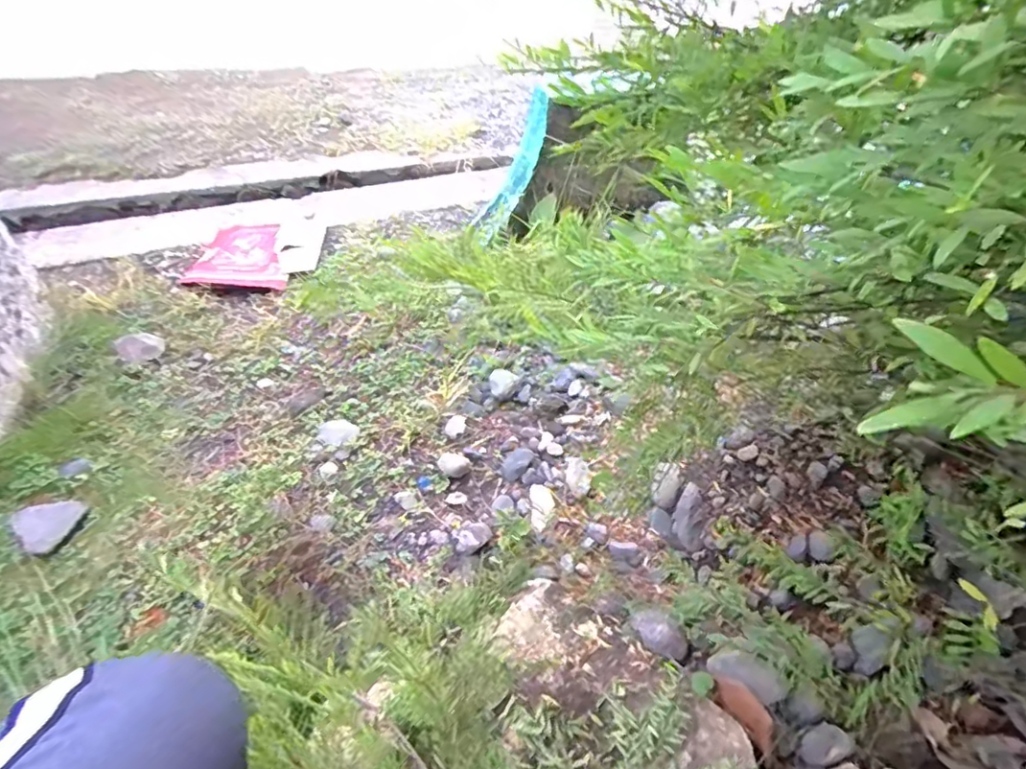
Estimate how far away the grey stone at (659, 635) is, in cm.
68.4
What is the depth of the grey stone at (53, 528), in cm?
74.2
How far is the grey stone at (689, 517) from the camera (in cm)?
77.4
